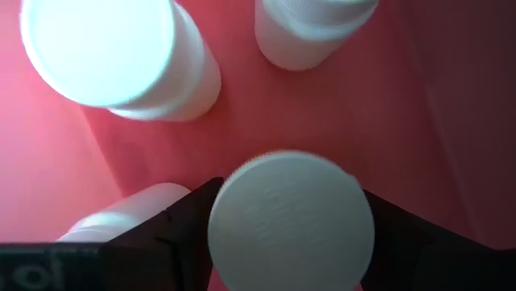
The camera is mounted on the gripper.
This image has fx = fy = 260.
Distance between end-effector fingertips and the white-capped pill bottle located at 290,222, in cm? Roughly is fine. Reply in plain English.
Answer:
Approximately 4 cm.
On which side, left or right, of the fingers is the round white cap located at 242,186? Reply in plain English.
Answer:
It's left for the round white cap located at 242,186.
